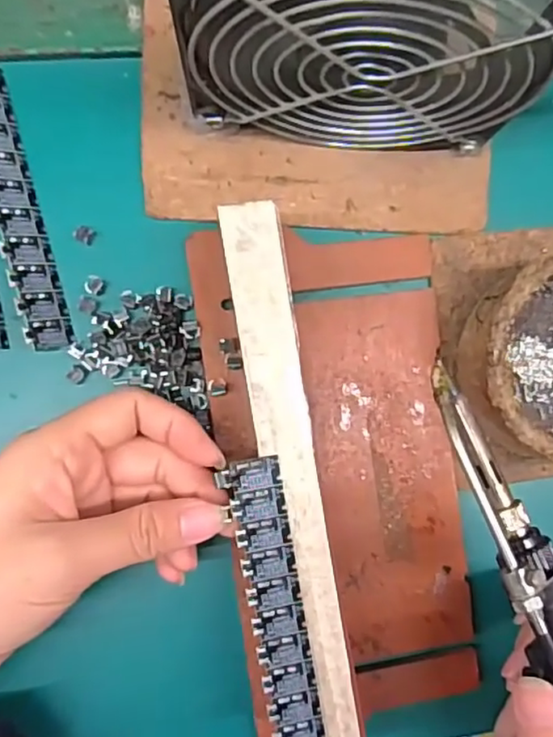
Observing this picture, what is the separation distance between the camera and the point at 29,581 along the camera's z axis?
191 millimetres

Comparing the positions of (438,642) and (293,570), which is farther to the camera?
(438,642)

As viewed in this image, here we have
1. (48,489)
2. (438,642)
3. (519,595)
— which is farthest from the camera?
(438,642)

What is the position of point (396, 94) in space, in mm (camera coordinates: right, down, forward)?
(41, -92, 216)

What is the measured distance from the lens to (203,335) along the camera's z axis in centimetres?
25.5

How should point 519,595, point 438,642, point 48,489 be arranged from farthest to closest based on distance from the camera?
point 438,642 → point 48,489 → point 519,595

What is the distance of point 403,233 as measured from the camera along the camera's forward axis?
0.874ft

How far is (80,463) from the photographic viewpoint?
0.709ft

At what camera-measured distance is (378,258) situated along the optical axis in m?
0.26

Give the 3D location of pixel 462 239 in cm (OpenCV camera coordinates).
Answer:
(8.1, -5.6, 26.8)

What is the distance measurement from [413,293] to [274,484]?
10.3cm

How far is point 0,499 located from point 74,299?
0.298ft

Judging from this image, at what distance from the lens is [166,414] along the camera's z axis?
230mm

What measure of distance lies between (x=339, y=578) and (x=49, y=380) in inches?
5.70

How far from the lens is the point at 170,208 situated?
0.865ft

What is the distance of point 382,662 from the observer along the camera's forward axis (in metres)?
0.25

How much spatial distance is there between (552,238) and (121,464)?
0.679 ft

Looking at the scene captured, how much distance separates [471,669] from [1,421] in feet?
0.74

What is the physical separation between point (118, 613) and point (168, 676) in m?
0.04

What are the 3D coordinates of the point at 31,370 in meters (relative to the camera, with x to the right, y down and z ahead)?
(-0.098, 0.002, 0.260)

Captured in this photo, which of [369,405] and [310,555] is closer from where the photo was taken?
[310,555]

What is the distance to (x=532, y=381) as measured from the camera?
0.867 feet

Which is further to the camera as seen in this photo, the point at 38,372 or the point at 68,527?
the point at 38,372
